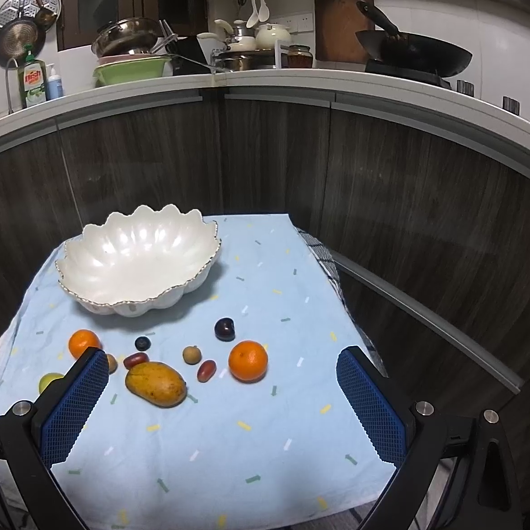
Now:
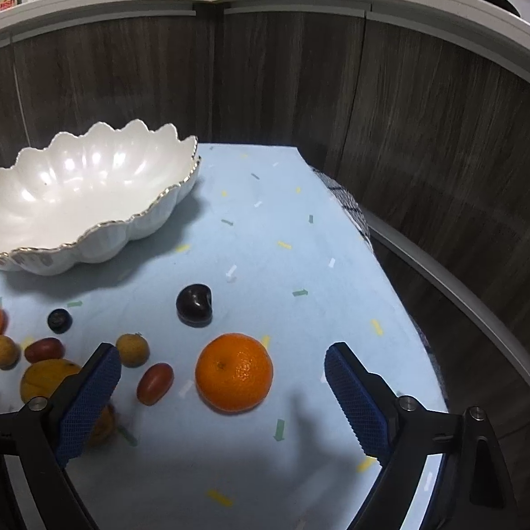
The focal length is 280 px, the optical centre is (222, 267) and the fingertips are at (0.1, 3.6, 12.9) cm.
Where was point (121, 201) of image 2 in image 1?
[167, 267]
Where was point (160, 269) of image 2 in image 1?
[202, 310]
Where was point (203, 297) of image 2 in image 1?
[229, 324]
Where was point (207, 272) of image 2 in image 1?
[230, 311]
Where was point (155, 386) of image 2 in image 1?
[206, 372]
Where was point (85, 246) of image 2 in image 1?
[161, 299]
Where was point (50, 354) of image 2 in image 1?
[141, 361]
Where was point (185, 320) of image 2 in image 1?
[220, 338]
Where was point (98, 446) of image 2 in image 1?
[177, 404]
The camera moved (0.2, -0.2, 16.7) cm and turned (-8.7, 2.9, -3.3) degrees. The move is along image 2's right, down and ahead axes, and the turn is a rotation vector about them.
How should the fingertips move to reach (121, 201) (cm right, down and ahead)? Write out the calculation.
In image 1: (167, 267)
Lens distortion: too large to triangulate
Depth by eye ≈ 31.3 cm
Right of the camera ≈ -12.1 cm
Down from the camera ≈ -7.9 cm
Offset = (right, down, depth) - fingertips = (-12.1, -7.9, 31.3) - (0.1, 3.6, 12.9) = (-12.2, -11.5, 18.4) cm
Between the fingers? no
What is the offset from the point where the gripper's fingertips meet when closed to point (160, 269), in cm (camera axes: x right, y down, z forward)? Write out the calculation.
In image 1: (202, 310)
Lens distortion: small
Without the rotation = (202, 310) rotated by (8.7, -2.9, 3.3) degrees = (187, 266)
Shift in x = 187 - 160 = 27 px
Pixels from centre = 187 - 222 = -35 px
Depth = (focal length · move right - pixels from centre · move ahead) / shift = (280 · 0.2 - (-35) · 16.7) / 27 = (56 - (-584.5)) / 27 = 640.5 / 27 = 23.7 cm
Right of the camera ≈ -5.4 cm
Down from the camera ≈ 0.2 cm
Offset = (right, down, depth) - fingertips = (-5.4, 0.2, 23.7) - (0.1, 3.6, 12.9) = (-5.5, -3.4, 10.8) cm
Between the fingers? no
